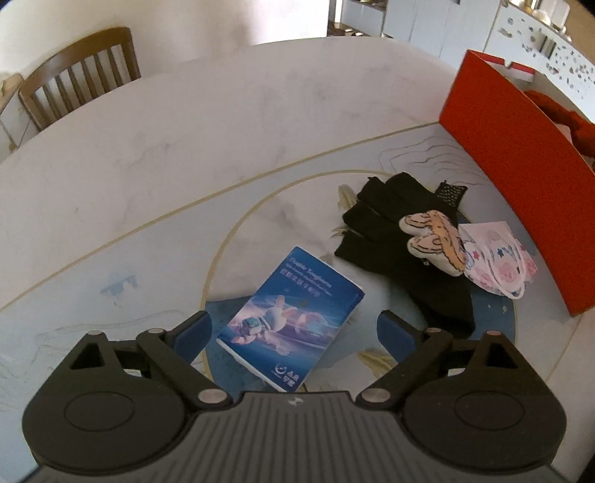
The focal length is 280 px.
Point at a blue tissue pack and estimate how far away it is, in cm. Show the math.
Location: (292, 325)
Endpoints: (249, 371), (331, 267)
Span in the image = sqrt((331 - 249)**2 + (371 - 267)**2) = 132 px
Actual span ~ 7.6 cm
Distance from the camera = focal length * actual span / span in the image = 280 * 7.6 / 132 = 16.1 cm
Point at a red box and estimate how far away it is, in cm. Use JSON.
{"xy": [521, 186], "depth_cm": 20.9}
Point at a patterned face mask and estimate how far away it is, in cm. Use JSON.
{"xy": [498, 260], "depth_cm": 19.6}
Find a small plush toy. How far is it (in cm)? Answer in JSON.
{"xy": [433, 240], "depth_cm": 16.6}
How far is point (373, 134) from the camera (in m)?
0.269
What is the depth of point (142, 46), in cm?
71.1
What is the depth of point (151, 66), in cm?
79.9
